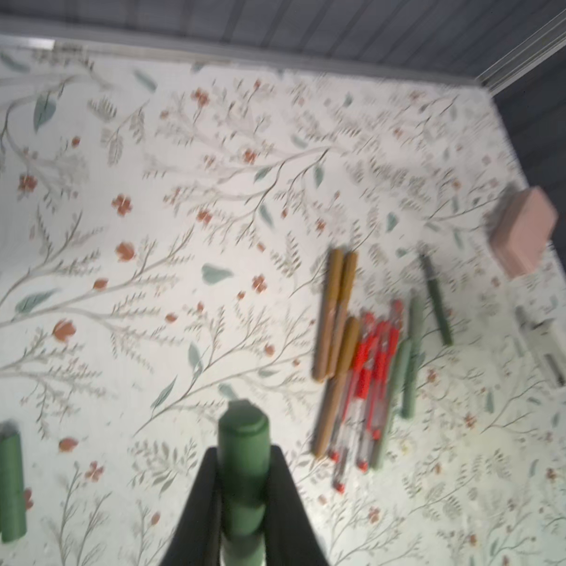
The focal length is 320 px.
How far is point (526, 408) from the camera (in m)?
0.431
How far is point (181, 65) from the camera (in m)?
0.332
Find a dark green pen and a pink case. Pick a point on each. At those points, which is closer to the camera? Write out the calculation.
Dark green pen: at (424, 256), depth ~ 41.7 cm
Pink case: at (524, 228), depth ~ 47.9 cm
Comparison: 41.7 < 47.9
Closer to the camera: dark green pen
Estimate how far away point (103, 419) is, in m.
0.233
